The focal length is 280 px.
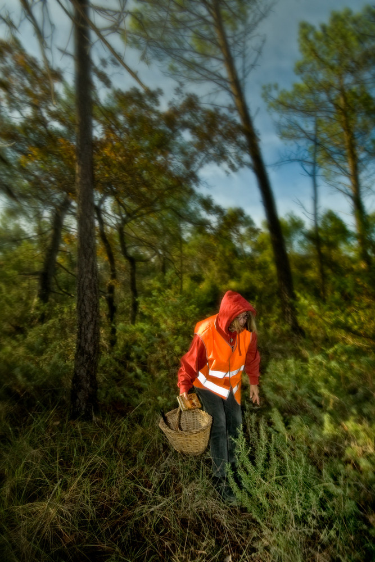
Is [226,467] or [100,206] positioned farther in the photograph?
[100,206]

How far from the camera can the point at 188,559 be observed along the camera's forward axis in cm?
215

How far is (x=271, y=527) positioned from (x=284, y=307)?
3.91 metres

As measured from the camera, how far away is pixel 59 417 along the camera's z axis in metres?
3.86

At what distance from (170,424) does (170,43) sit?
722cm

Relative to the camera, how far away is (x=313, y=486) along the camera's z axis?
87.2 inches

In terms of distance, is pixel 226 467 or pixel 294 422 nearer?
pixel 226 467

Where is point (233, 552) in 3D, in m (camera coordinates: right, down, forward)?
(0.35, 2.10, 2.19)

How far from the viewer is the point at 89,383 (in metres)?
4.07

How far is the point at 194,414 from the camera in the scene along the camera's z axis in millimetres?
3068

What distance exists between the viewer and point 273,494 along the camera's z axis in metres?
2.32

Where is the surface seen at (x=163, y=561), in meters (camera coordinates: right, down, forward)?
(-0.19, 2.17, 2.19)

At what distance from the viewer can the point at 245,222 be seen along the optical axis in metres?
6.66

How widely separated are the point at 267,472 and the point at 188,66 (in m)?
7.72

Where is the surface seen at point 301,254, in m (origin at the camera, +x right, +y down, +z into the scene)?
(2.36, -0.54, 5.88)

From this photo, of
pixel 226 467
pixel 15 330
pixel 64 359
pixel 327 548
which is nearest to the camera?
pixel 327 548

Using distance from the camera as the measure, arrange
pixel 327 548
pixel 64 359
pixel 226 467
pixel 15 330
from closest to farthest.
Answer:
1. pixel 327 548
2. pixel 226 467
3. pixel 64 359
4. pixel 15 330

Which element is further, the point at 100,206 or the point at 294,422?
the point at 100,206

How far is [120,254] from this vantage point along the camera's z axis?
8688 millimetres

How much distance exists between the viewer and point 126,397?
4.47 m

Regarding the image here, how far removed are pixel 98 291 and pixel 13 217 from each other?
4914 mm

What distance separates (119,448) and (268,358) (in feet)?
8.68

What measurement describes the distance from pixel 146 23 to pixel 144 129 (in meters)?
2.88
